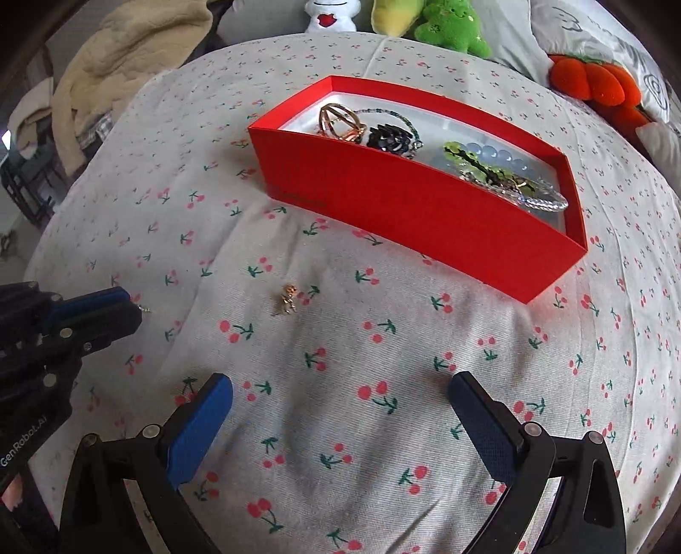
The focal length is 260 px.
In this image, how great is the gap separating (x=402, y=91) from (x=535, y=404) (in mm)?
203

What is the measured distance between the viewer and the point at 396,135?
0.106 m

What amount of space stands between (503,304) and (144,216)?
0.251 meters

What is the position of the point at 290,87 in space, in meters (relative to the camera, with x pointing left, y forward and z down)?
(0.060, 0.227, -0.247)

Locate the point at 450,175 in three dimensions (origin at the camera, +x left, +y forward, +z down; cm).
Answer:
(-4.3, 8.9, -4.9)

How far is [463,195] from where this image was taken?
0.304ft

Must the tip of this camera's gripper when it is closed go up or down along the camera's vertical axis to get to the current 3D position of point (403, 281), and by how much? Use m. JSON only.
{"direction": "up", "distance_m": 0.046}

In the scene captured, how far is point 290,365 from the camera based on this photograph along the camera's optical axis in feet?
0.375

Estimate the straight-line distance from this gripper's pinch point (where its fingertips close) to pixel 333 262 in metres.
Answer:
0.057

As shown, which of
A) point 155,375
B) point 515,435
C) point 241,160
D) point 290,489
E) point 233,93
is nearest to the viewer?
point 515,435

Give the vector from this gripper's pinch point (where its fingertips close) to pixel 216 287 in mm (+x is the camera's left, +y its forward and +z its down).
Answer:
(69, 1, -43)

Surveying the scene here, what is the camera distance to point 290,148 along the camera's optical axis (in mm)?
114

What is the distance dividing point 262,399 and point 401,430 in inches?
2.46

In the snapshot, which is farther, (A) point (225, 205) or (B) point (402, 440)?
(A) point (225, 205)

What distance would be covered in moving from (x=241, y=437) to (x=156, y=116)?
0.481 meters

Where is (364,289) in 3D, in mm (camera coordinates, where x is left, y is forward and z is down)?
(-11, 129, -5)

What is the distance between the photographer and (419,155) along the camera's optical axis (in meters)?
0.124

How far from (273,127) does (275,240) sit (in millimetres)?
69

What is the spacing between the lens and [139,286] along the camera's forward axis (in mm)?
131

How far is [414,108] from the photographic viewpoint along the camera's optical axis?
0.138m

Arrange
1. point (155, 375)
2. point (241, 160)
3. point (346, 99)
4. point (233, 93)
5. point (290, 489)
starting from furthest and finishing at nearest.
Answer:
1. point (233, 93)
2. point (241, 160)
3. point (346, 99)
4. point (155, 375)
5. point (290, 489)

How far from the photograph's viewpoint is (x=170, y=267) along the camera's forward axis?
13.4 centimetres

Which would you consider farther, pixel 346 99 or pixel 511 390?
pixel 346 99

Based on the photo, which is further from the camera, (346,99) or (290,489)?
(346,99)

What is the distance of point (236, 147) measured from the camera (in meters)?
0.179

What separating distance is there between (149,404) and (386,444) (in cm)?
11.9

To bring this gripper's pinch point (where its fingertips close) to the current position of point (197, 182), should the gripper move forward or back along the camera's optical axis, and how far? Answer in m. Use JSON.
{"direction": "forward", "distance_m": 0.033}
